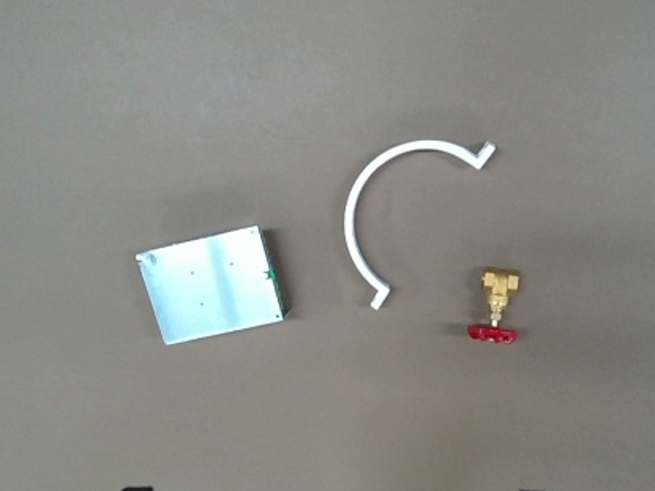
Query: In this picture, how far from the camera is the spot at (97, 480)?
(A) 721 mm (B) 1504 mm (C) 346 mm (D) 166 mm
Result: A
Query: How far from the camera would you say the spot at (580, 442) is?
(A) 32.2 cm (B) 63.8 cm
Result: B
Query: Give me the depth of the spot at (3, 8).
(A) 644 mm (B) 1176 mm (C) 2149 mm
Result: A
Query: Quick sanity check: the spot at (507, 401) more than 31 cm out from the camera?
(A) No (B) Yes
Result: B
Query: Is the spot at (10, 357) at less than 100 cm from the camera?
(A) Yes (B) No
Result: A
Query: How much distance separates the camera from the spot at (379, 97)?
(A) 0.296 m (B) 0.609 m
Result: B
